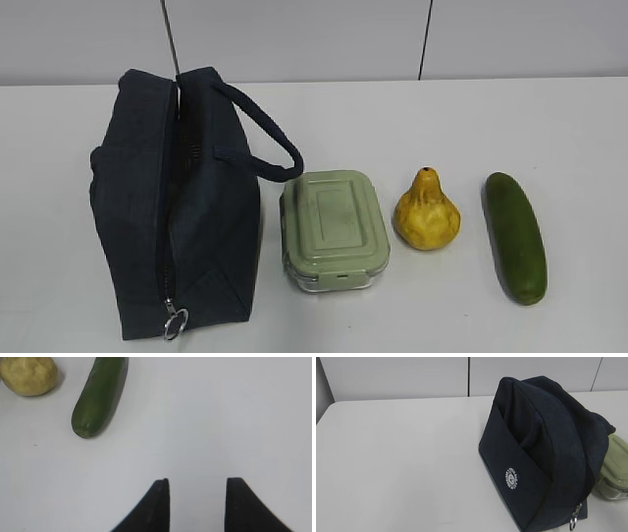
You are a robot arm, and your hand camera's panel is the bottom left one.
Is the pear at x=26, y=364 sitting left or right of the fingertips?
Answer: Left
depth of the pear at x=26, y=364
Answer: 38.5 cm
